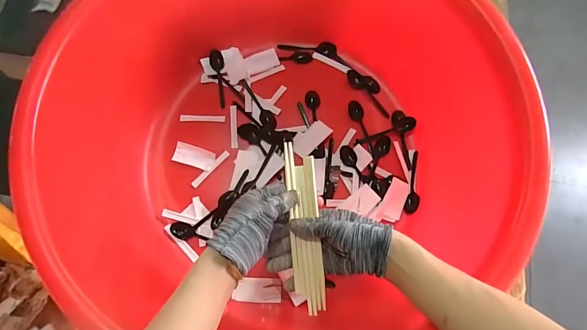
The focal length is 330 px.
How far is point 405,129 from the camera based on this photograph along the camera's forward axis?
2.111ft

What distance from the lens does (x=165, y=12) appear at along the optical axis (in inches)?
23.40

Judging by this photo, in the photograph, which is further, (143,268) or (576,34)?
(576,34)

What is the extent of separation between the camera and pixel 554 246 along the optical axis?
1.337 meters

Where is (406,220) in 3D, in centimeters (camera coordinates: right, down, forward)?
(20.4, 10.0, 60.1)

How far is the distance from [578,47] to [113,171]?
2.211 meters

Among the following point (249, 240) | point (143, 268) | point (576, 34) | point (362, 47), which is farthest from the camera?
point (576, 34)

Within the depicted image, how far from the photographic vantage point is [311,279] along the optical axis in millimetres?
417

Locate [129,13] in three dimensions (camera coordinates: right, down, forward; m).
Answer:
(-0.272, -0.252, 0.550)

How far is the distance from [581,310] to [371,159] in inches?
49.22

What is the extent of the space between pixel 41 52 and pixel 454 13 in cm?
59.9

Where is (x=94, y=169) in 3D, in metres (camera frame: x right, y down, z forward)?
(-0.336, 0.007, 0.560)

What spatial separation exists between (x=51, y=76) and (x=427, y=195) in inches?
24.41

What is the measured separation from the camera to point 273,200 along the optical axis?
390 mm

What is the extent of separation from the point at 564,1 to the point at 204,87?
6.641ft

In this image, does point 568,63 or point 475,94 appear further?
point 568,63

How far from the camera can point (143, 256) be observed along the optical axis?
0.608 metres

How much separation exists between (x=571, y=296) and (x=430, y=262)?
53.66 inches

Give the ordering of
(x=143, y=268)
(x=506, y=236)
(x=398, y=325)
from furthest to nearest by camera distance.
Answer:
(x=143, y=268), (x=398, y=325), (x=506, y=236)

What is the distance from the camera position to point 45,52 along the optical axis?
0.454 meters

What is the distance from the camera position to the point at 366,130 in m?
0.649

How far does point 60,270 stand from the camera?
36.9 cm
